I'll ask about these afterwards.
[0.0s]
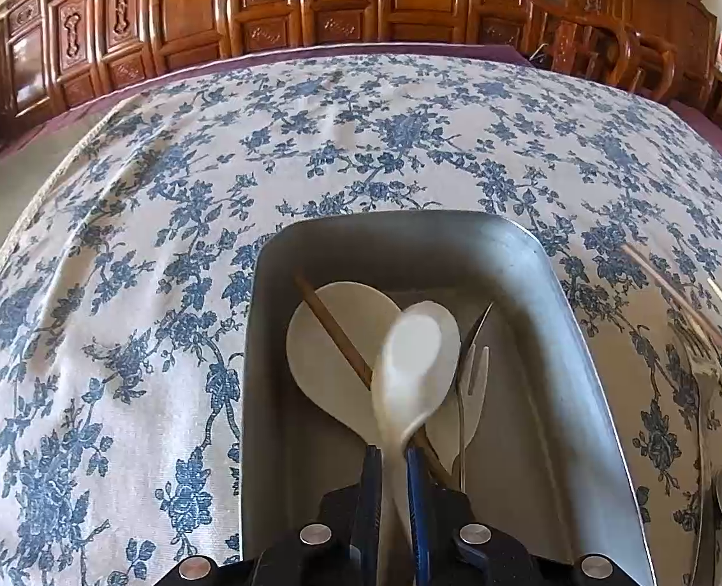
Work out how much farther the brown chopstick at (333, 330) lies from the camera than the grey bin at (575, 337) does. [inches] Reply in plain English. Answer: Looks like 1.3 inches.
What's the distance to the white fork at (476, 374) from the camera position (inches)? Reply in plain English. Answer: It's about 6.3 inches away.
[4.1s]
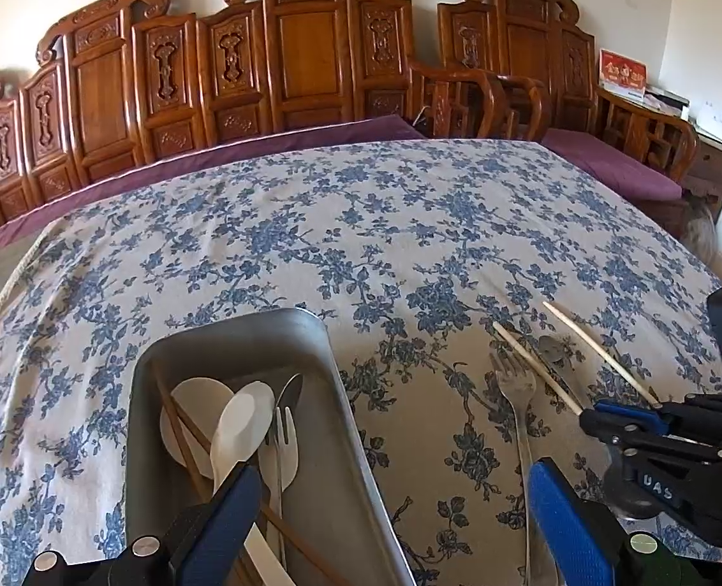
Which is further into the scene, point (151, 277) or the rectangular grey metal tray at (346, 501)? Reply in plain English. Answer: That would be point (151, 277).
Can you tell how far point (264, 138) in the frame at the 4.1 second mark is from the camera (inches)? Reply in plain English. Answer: That's 45.6 inches.
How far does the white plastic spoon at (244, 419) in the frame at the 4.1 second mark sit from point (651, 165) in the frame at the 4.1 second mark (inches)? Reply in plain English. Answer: Around 60.6 inches.
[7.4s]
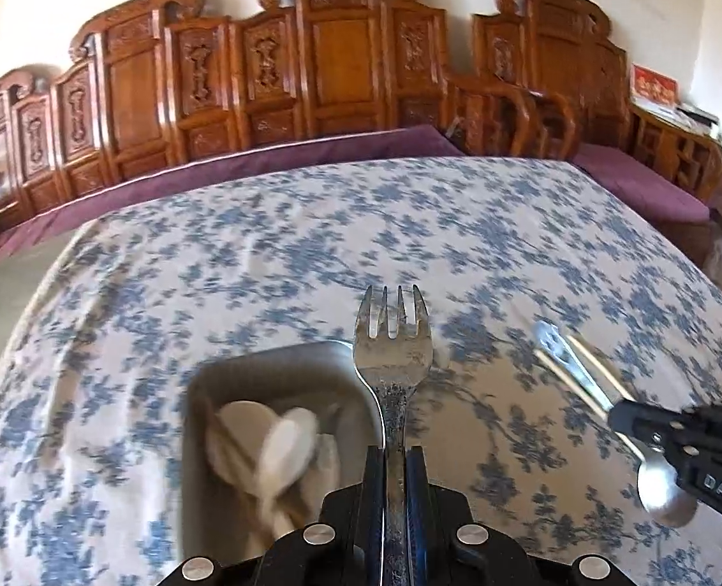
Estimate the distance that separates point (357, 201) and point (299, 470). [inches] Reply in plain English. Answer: Around 16.5 inches, point to point.
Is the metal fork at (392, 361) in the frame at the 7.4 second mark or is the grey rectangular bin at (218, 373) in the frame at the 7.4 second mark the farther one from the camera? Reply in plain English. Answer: It would be the grey rectangular bin.
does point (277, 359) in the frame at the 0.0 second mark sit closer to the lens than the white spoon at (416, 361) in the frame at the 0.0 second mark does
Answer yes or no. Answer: no
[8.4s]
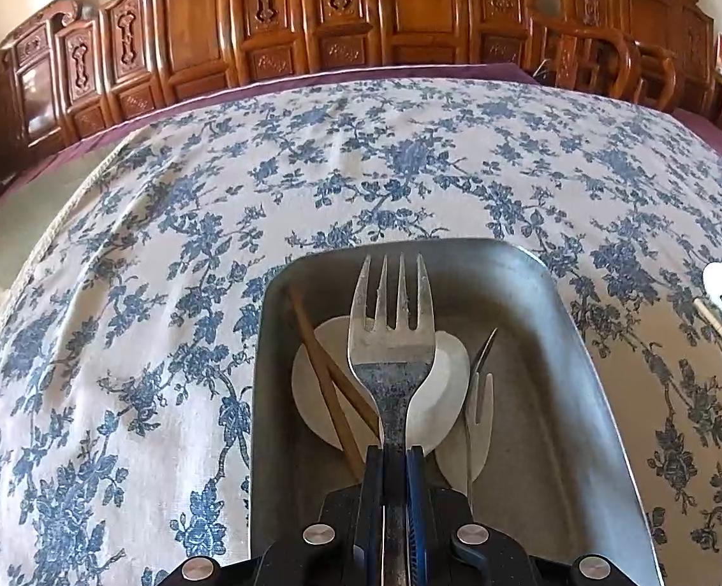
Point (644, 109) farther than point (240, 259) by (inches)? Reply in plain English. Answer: Estimated 10.7 inches.
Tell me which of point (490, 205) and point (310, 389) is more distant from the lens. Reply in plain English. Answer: Point (490, 205) is the more distant one.
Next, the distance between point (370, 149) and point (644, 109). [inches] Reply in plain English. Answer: I'd say 22.9 inches.
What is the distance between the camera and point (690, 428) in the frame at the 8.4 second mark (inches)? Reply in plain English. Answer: Maybe 5.8 inches.
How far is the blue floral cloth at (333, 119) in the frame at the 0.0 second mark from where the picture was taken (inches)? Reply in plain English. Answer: About 14.4 inches.
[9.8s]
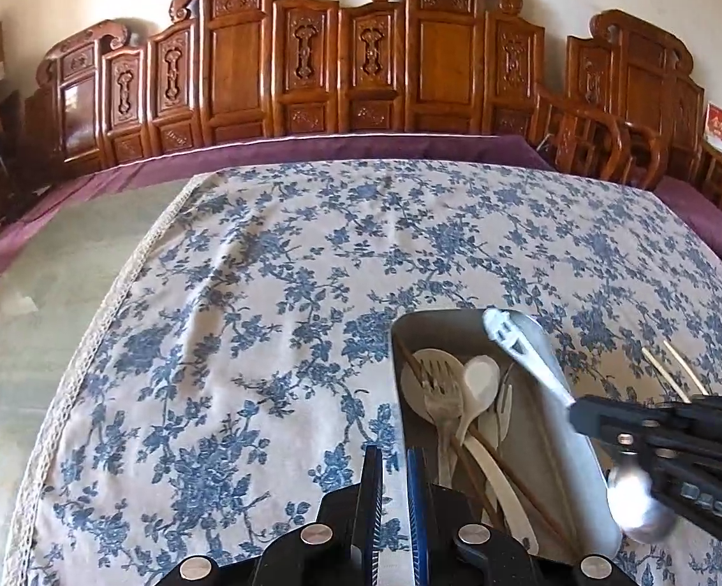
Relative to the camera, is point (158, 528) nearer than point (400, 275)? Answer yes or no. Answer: yes
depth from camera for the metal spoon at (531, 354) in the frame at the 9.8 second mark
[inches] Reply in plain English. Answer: Close to 11.0 inches.
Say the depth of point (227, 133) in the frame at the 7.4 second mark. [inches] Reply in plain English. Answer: It's 46.9 inches away.
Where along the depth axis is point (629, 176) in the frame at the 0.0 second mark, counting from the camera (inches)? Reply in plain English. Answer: Point (629, 176) in the frame at the 0.0 second mark sits about 12.3 inches away.
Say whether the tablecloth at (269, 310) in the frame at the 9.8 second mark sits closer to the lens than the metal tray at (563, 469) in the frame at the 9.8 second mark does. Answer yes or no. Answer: no
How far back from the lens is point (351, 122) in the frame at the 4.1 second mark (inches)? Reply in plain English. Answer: The camera is 49.0 inches from point (351, 122) in the frame at the 4.1 second mark.
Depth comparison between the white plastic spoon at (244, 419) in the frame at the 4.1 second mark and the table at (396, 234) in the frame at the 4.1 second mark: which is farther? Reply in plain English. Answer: The table is further away.
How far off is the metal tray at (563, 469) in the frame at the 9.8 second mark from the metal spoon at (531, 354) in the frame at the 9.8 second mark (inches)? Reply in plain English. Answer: That's roughly 3.6 inches.
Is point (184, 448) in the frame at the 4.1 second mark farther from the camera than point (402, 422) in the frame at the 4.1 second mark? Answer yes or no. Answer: no
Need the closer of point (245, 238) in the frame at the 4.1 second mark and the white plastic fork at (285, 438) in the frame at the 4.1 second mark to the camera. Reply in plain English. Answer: Closer: the white plastic fork at (285, 438) in the frame at the 4.1 second mark
